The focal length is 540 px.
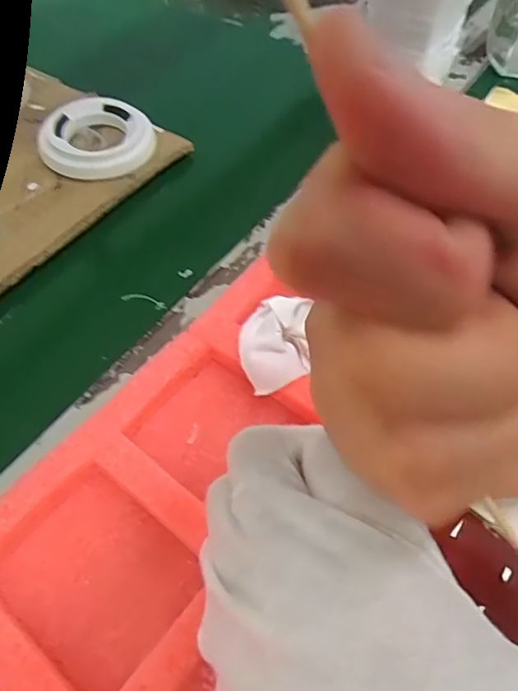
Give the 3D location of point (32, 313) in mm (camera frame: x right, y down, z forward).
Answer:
(-181, -26, 430)

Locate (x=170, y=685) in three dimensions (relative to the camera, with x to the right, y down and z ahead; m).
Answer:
(-0.027, 0.104, 0.165)

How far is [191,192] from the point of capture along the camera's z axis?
3.042ft

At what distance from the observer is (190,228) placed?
97.3cm

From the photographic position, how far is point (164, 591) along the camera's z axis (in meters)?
0.193

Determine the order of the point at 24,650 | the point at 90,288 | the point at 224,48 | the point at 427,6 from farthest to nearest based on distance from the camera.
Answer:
the point at 224,48
the point at 90,288
the point at 427,6
the point at 24,650

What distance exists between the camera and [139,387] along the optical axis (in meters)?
0.227

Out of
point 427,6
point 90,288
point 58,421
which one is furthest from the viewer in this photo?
point 90,288

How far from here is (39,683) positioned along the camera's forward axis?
166 mm

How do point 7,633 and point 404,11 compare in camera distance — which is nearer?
point 7,633

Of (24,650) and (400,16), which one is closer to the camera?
(24,650)

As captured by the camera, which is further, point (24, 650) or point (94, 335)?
point (94, 335)

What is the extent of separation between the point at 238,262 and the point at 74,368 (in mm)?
215

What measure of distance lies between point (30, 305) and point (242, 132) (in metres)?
0.520

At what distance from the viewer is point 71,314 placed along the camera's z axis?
440mm

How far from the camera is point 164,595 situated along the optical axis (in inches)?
7.56

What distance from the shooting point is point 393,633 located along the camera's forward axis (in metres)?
0.111

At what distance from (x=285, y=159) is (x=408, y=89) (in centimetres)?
82.7

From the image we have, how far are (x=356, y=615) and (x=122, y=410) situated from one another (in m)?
0.136

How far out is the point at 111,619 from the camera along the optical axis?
7.37 inches

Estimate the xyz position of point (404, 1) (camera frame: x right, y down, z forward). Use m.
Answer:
(0.077, -0.181, 0.283)

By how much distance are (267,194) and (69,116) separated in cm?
59.8
